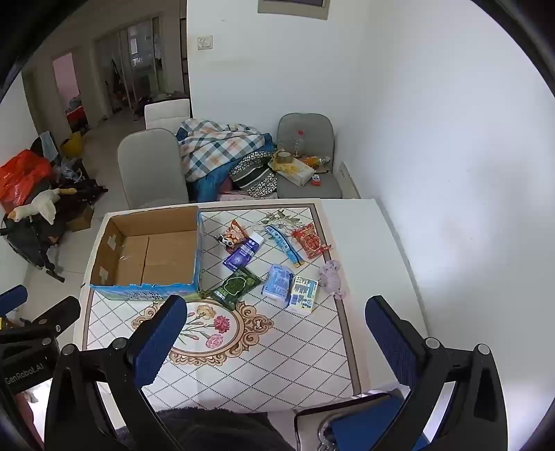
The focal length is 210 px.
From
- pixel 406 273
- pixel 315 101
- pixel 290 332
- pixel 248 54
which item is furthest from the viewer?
pixel 315 101

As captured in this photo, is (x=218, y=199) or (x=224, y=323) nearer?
(x=224, y=323)

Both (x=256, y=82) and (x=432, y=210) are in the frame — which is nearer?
(x=432, y=210)

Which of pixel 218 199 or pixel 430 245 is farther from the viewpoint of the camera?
pixel 218 199

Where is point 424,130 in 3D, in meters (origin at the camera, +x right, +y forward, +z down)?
(0.518, 0.542, -0.364)

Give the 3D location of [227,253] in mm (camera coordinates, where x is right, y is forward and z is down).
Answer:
(-147, 652, 55)

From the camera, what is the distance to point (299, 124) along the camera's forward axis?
124.6 cm

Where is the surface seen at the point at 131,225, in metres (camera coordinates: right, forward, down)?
(-0.485, 0.608, -0.033)

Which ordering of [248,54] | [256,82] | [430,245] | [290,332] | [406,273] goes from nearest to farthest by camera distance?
[290,332]
[430,245]
[406,273]
[248,54]
[256,82]

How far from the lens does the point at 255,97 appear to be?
113.1cm

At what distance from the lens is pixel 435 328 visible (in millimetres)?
503

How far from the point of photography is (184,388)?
15.88 inches

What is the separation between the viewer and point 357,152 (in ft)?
3.524

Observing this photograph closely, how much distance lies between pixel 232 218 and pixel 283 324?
0.391 metres

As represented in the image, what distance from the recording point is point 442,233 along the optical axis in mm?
516

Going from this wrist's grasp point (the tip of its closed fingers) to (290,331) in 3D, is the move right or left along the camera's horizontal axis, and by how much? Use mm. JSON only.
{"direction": "right", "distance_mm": 39}

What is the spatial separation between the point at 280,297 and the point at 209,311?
0.649 feet

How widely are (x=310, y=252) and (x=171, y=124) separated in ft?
4.657

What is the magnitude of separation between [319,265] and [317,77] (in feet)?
3.696

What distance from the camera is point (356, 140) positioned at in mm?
1073

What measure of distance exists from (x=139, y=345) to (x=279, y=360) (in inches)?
19.61

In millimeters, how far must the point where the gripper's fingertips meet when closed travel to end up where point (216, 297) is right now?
453

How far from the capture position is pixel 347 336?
20.56 inches

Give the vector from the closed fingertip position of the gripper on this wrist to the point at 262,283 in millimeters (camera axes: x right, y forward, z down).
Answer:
(-37, 475, 101)

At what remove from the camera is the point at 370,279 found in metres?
0.631

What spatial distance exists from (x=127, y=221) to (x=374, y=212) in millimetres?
930

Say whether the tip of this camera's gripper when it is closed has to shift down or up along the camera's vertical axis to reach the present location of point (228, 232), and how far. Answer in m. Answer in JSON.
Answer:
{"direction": "up", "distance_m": 0.045}
